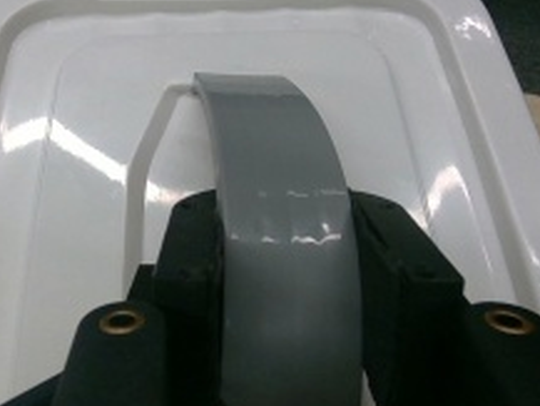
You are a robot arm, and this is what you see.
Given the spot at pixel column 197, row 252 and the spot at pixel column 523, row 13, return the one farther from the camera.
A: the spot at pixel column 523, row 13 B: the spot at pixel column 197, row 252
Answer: A
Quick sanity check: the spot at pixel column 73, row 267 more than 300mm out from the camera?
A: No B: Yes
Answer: A
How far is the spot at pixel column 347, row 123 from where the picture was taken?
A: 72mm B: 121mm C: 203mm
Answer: C
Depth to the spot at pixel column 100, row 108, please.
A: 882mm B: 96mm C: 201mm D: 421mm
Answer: C
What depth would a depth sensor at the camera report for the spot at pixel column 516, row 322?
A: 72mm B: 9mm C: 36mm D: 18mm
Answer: A
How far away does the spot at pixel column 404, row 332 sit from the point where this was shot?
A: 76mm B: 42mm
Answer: A
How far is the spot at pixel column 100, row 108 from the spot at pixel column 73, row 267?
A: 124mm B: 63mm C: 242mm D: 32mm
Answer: B
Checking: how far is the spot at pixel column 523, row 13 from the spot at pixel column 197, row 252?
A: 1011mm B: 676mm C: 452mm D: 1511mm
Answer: D
